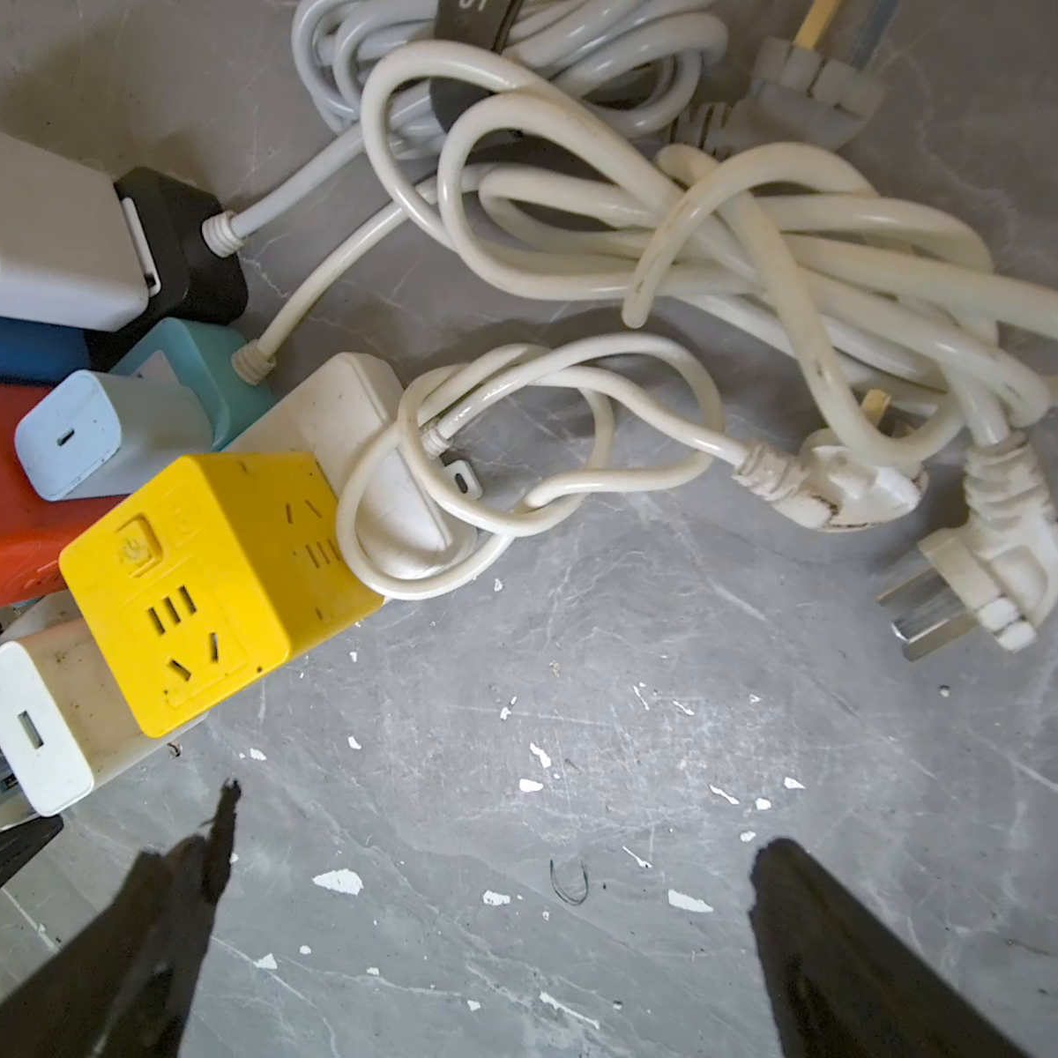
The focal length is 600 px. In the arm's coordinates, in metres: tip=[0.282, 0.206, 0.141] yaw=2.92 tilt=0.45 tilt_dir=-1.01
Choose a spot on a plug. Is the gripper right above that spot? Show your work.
Plug: at (995, 575)
Spot straight below the gripper: (592, 624)
Offset right in the image ≈ 0.107 m
Offset up in the image ≈ 0.032 m
Image right, in the arm's axes = (cos(yaw), sin(yaw)) = (cos(2.92), sin(2.92)) = (-0.976, 0.220)
Image up, in the arm's axes = (-sin(yaw), cos(yaw)) = (-0.220, -0.976)
Move = offset right · image right + offset up · image up = 0.107 · (-0.976, 0.220) + 0.032 · (-0.220, -0.976) = (-0.111, -0.008) m
New position = tip + move = (0.282, 0.206) + (-0.111, -0.008) = (0.171, 0.198) m
Distance to move = √((-0.111)² + (-0.008)²) = 0.111 m
Lined up (within 0.02 m)? 0.111 ≥ 0.02, so no
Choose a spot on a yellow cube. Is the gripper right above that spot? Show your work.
Yellow cube: at (213, 582)
Spot straight below the gripper: (592, 624)
Offset right in the image ≈ -0.089 m
Offset up in the image ≈ 0.028 m
Image right, in the arm's axes = (cos(yaw), sin(yaw)) = (cos(2.92), sin(2.92)) = (-0.976, 0.220)
Image up, in the arm's axes = (-sin(yaw), cos(yaw)) = (-0.220, -0.976)
Move = offset right · image right + offset up · image up = -0.089 · (-0.976, 0.220) + 0.028 · (-0.220, -0.976) = (0.081, -0.047) m
New position = tip + move = (0.282, 0.206) + (0.081, -0.047) = (0.363, 0.159) m
Distance to move = √(0.081² + (-0.047)²) = 0.094 m
Lined up (within 0.02 m)? 0.094 ≥ 0.02, so no
